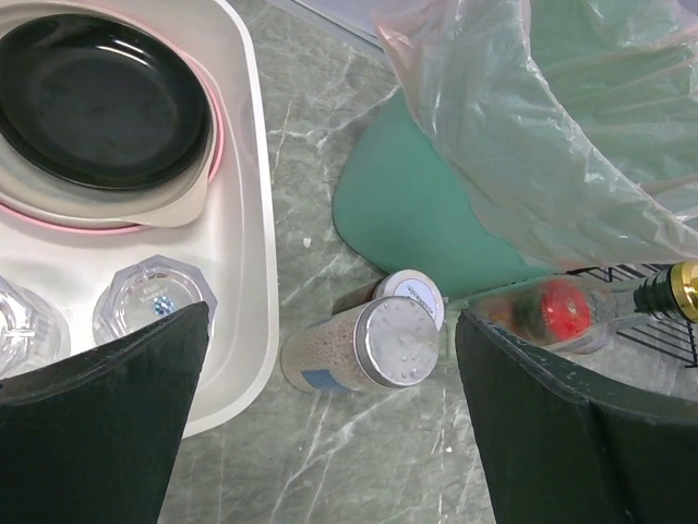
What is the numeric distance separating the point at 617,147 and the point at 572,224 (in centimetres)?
16.9

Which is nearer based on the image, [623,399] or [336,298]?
[623,399]

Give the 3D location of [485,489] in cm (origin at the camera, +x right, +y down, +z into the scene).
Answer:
(14.6, 23.7, 44.7)

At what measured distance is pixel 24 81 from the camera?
0.989 feet

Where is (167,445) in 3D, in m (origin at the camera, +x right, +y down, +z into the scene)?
(-0.050, 0.050, 0.117)

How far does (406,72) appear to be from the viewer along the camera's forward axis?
0.310m

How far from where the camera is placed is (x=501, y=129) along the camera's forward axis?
0.781ft

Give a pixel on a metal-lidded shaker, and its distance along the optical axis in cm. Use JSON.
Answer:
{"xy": [398, 344], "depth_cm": 26.4}

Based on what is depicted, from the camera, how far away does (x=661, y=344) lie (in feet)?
2.243

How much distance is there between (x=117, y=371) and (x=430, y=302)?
11.33 inches

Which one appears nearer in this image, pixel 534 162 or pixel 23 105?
pixel 534 162

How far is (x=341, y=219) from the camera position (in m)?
0.426

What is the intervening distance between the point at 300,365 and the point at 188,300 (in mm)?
111

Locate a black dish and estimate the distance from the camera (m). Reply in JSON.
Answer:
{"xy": [104, 98], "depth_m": 0.334}

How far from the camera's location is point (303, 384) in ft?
1.166

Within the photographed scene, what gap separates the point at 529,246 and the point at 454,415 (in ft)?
0.757

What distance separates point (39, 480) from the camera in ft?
0.229

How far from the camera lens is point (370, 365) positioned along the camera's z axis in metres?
0.256

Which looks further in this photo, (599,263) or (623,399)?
(599,263)
